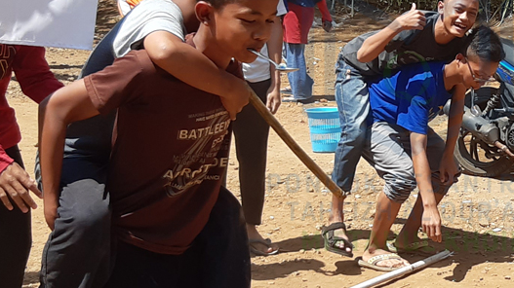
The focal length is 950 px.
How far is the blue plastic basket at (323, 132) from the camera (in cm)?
734.0
